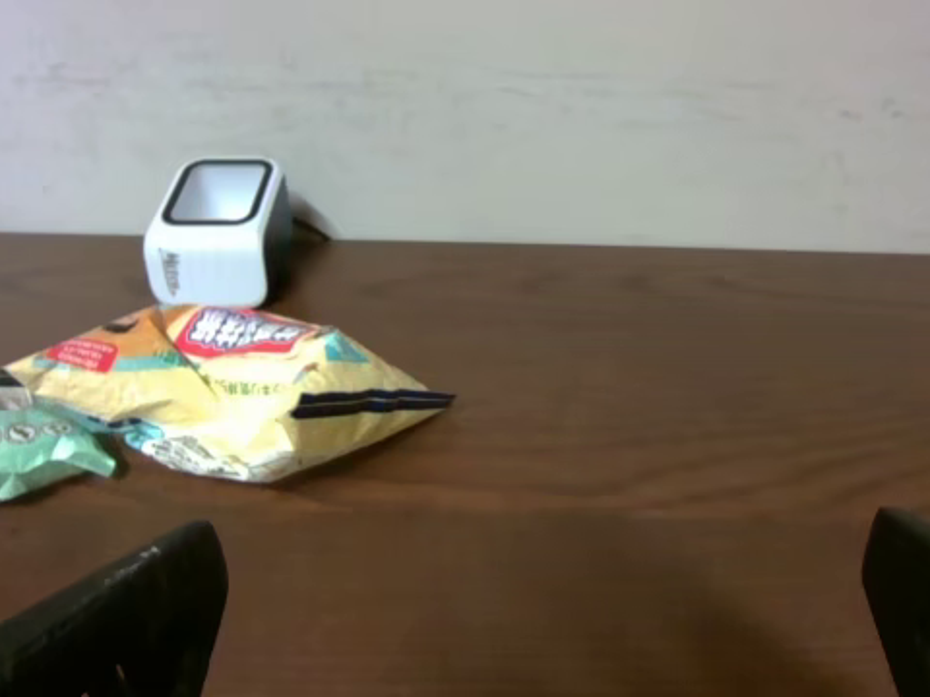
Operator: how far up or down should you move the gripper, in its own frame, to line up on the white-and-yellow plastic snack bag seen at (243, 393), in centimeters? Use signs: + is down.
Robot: 8.7
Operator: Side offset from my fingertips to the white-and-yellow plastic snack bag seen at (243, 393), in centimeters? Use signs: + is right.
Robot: -15.2
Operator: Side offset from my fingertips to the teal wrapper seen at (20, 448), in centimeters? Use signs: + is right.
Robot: -25.9
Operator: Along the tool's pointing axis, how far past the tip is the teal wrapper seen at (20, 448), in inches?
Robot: 7.4
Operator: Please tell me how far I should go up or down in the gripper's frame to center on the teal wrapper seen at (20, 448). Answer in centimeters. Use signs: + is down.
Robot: 10.5
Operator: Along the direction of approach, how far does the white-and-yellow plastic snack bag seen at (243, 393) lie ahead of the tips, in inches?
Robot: 8.4
